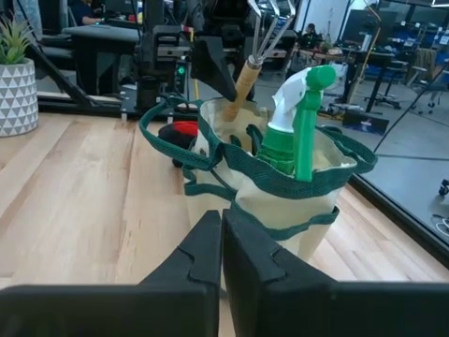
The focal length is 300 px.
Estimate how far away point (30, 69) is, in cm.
54.6
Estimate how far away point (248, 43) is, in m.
0.354
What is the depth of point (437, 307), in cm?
3.5
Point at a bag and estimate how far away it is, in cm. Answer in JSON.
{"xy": [234, 182], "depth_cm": 23.7}
